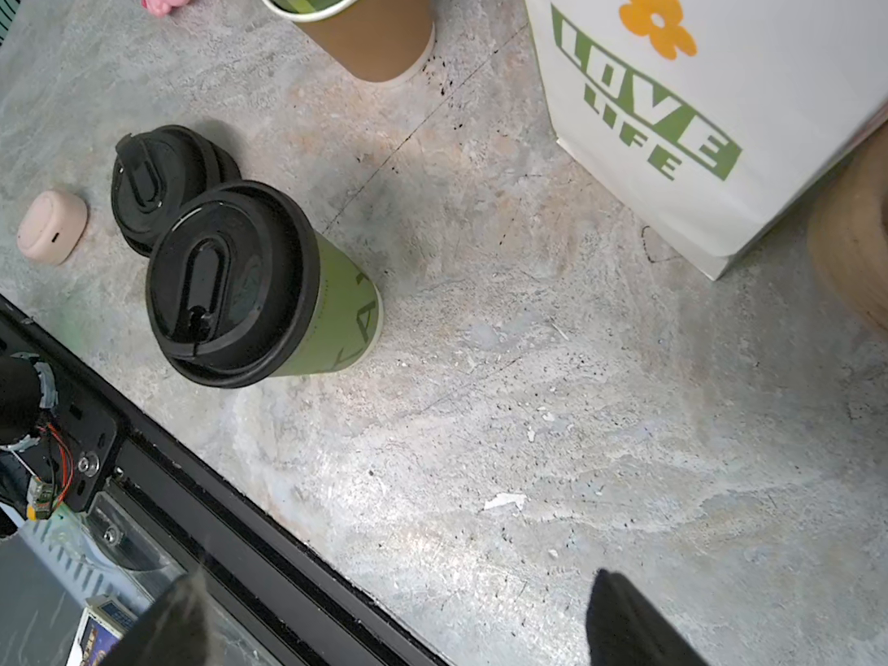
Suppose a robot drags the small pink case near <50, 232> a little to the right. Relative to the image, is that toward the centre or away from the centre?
toward the centre

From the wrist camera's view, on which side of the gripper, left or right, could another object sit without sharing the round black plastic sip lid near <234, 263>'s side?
right

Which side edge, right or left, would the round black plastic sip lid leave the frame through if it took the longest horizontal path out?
right

